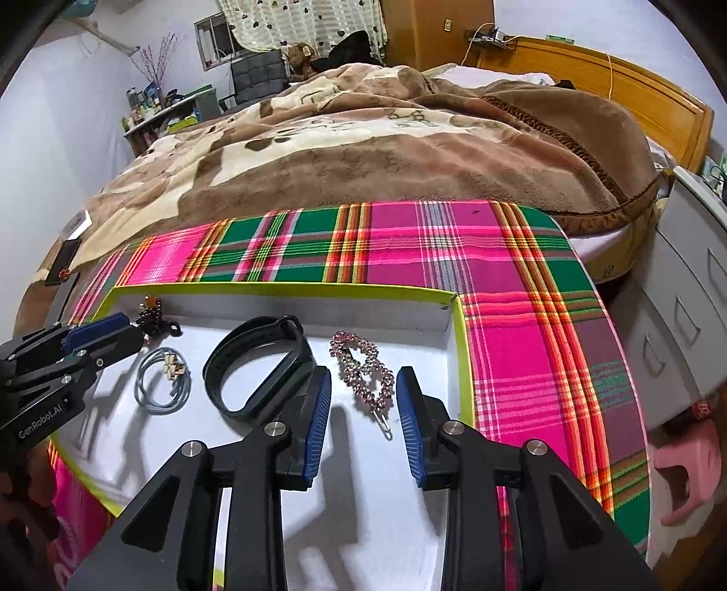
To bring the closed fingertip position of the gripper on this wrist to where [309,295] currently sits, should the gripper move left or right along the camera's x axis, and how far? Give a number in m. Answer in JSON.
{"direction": "left", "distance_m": 0.030}

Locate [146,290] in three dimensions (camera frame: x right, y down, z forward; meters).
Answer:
(-0.169, -0.012, 0.173)

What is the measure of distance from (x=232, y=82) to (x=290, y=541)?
2.676 metres

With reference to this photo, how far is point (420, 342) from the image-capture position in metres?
0.154

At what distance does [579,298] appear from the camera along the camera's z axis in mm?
160

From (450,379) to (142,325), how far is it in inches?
8.46

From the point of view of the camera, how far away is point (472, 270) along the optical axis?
0.185 metres

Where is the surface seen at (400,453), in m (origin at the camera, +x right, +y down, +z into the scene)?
(0.018, 0.070, 0.119)

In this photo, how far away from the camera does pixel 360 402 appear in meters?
0.136

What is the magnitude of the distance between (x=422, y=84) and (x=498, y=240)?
1041 mm

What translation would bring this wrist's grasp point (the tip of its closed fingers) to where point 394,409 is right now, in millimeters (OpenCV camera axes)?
(15, 16, 3)

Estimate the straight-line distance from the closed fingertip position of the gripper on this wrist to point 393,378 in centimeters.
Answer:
1.9

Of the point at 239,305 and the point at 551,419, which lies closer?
the point at 551,419

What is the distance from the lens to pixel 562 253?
188mm

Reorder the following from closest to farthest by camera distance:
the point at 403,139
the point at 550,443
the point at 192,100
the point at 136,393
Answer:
the point at 550,443, the point at 136,393, the point at 403,139, the point at 192,100

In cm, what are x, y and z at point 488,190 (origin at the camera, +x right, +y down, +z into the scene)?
(18.0, -16.3, 34.6)

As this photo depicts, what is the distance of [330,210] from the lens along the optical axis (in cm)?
25.0

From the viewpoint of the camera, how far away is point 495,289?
0.173 m

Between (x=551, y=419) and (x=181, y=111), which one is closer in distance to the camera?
(x=551, y=419)

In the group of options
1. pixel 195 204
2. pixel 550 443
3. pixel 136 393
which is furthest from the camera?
pixel 195 204

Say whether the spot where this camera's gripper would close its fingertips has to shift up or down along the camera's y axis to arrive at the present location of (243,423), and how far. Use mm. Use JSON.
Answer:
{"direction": "down", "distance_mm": 27}

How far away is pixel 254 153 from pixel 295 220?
0.437 metres

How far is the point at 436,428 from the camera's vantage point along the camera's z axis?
8.0 centimetres

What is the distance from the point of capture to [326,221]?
0.238 meters

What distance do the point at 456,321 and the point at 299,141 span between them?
57.7 centimetres

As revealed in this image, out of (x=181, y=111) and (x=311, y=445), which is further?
(x=181, y=111)
